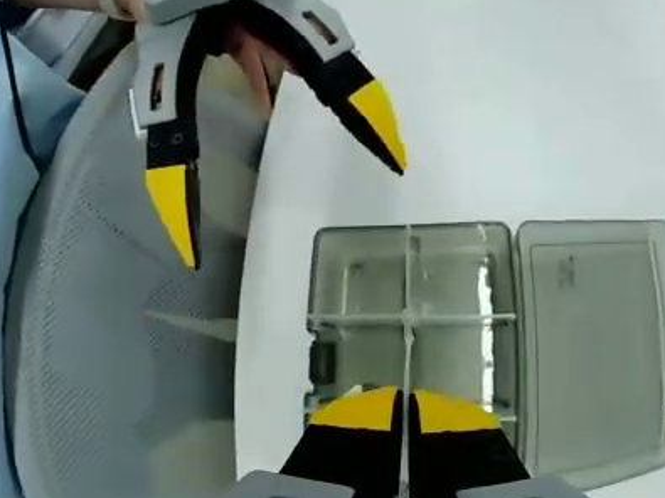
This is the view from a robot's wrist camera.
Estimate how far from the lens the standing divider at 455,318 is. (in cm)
Approximately 21.5 cm.
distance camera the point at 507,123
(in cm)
Approximately 24.4 cm.
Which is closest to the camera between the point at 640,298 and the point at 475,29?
The point at 640,298.
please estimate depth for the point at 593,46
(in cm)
Approximately 23.8 cm.
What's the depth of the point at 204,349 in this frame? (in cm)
Approximately 29.3 cm.
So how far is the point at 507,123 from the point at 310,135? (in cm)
Approximately 16.7 cm.
